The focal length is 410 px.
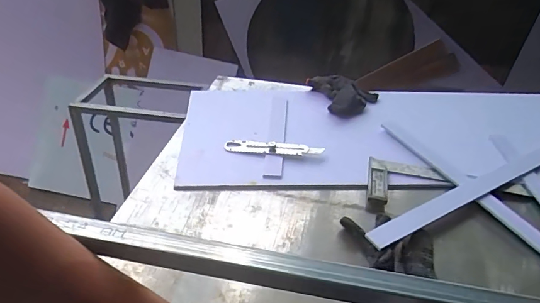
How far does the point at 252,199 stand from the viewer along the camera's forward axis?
0.577 meters

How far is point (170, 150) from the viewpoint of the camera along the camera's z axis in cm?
64.7

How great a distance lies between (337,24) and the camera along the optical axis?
5.080 feet

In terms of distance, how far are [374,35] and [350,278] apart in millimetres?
1374

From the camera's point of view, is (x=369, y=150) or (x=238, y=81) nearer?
(x=369, y=150)

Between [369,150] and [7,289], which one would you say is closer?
[7,289]

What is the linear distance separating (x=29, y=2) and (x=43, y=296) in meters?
1.533

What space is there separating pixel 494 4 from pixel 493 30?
12.0 centimetres

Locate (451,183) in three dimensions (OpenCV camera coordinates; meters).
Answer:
(0.261, 0.047, 0.594)

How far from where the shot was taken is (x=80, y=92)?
1579 mm

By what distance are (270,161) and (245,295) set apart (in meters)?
0.232

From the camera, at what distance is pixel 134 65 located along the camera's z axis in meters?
1.549

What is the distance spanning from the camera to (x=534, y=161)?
0.633m

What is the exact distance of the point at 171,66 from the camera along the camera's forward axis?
1544mm

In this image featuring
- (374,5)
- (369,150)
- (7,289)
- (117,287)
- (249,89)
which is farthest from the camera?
(374,5)

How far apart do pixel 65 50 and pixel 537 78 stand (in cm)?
178.5

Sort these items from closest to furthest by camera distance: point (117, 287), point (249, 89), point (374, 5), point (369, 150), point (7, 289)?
point (7, 289), point (117, 287), point (369, 150), point (249, 89), point (374, 5)

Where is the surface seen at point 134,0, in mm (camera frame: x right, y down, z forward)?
(-467, -521, 1421)

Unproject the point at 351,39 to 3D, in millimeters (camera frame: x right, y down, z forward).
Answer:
(310, -427, 1568)

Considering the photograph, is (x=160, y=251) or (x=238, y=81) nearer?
(x=160, y=251)

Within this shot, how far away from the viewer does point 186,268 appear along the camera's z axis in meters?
0.316

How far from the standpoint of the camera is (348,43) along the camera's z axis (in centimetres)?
158.6

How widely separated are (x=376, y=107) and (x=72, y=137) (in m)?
1.236
